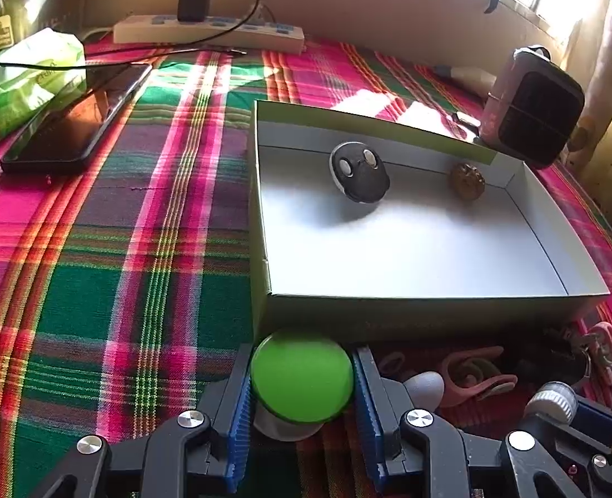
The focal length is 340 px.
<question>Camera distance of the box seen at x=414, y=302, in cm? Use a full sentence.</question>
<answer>The box seen at x=414, y=302 appears at a camera distance of 12.3 centimeters.</answer>
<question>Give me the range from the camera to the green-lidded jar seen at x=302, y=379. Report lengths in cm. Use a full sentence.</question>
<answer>From the lens, the green-lidded jar seen at x=302, y=379 is about 10.0 centimeters away.</answer>
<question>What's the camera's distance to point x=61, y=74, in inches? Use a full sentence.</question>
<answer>The distance from the camera to point x=61, y=74 is 8.4 inches.</answer>
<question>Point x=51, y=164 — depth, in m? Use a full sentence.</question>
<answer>The distance between the lens and point x=51, y=164 is 0.164 meters.</answer>
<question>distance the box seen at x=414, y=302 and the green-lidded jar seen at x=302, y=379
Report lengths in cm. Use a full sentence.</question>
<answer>The segment joining the box seen at x=414, y=302 and the green-lidded jar seen at x=302, y=379 has a length of 5.2 centimeters.</answer>
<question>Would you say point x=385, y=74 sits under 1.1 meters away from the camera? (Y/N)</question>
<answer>Y.</answer>
